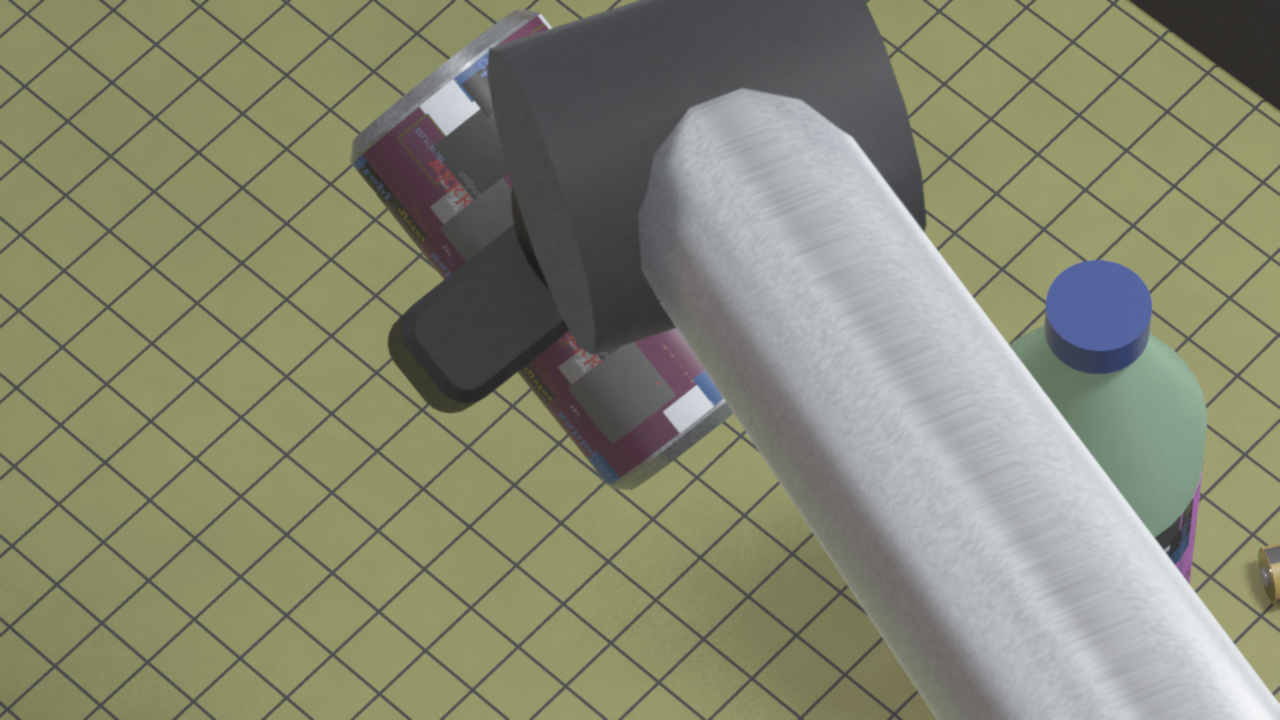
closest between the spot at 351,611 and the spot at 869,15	spot at 869,15
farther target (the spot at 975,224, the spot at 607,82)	spot at 975,224
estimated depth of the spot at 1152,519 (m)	1.67
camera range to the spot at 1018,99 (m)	1.91
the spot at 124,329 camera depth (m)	1.87
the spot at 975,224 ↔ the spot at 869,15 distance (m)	0.64
